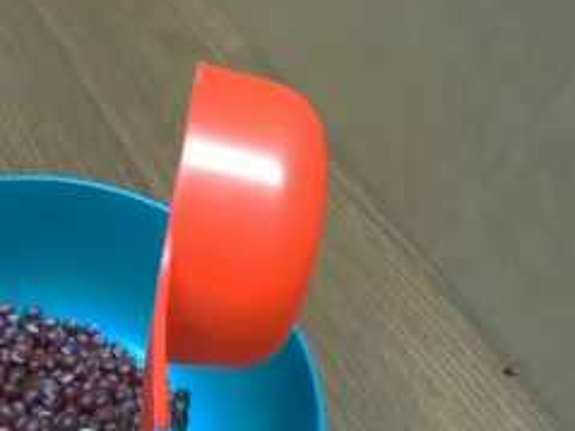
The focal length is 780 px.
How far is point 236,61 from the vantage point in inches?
24.21

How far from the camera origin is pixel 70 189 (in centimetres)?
29.0

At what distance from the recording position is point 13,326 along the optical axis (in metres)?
0.300

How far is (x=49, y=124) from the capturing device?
1.549ft

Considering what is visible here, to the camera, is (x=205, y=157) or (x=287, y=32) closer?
(x=205, y=157)

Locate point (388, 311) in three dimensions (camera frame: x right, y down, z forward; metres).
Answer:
(0.058, 0.058, 0.476)

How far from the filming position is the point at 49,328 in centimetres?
30.7

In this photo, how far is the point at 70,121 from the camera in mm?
482

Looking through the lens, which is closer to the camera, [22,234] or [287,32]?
[22,234]

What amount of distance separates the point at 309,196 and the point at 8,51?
0.423m

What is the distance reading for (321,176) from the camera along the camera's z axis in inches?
5.71

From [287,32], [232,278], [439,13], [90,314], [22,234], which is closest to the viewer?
[232,278]

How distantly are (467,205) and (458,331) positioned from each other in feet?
0.252

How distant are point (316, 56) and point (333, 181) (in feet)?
0.332

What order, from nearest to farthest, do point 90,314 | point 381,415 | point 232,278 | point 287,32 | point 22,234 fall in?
1. point 232,278
2. point 22,234
3. point 90,314
4. point 381,415
5. point 287,32

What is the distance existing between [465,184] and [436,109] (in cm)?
5.1

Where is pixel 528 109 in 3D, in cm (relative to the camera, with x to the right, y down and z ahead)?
(13.2, -5.9, 45.9)

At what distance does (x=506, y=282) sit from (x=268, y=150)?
0.368 meters

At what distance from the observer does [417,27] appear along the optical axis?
0.513 metres

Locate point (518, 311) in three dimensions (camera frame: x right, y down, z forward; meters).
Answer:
(0.133, 0.057, 0.478)

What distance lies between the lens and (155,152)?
1.619 ft

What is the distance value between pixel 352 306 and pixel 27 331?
0.218 m
